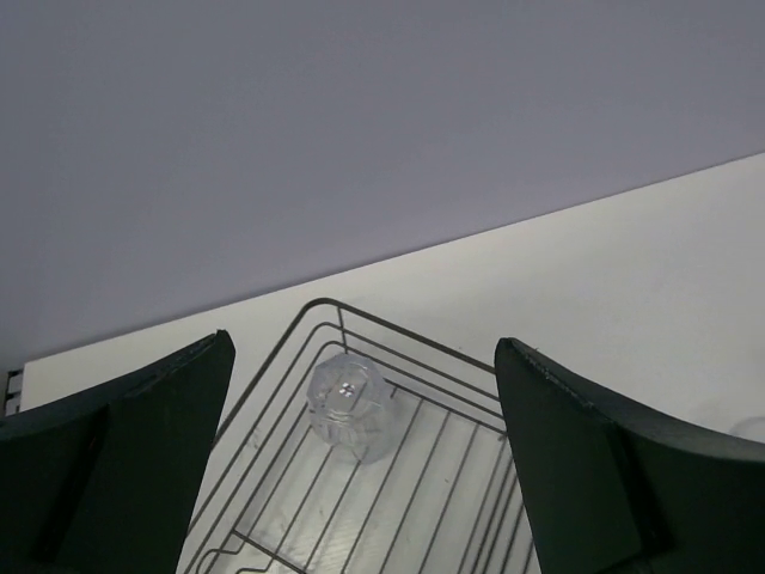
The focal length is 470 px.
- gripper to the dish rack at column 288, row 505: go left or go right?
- Left
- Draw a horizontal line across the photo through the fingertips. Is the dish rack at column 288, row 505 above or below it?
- Below
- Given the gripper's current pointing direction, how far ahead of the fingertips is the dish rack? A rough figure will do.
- ~44 millimeters
